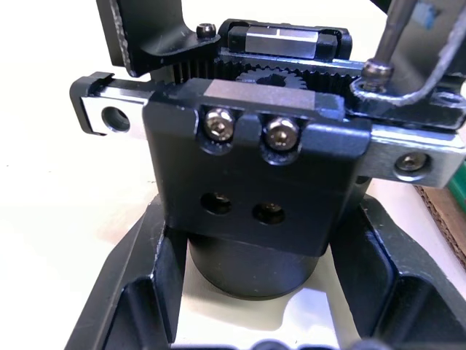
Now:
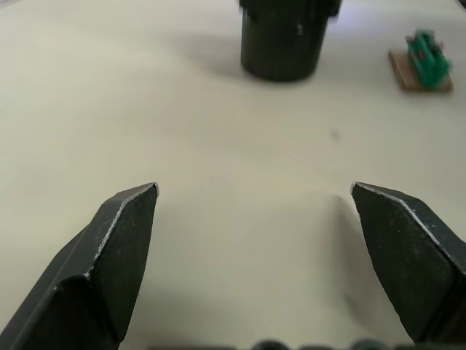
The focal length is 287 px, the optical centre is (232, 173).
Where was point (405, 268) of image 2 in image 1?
on the gripper
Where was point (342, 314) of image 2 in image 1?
out of view
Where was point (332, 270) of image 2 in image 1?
out of view
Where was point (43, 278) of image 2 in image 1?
on the gripper
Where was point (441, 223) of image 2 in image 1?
on the gripper
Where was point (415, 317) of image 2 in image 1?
on the gripper
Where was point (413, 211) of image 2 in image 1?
on the gripper
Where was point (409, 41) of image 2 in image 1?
[459, 175]
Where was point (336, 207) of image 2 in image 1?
out of view
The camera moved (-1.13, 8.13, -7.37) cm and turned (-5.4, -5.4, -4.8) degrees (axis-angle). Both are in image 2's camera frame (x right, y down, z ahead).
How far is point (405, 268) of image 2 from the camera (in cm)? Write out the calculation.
Match in image 1: it moves with the camera, so can't triangulate
Estimated depth ≈ 6.9 cm
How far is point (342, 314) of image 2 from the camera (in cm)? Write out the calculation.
Match in image 1: out of view, so can't triangulate
Estimated depth ≈ 8.1 cm
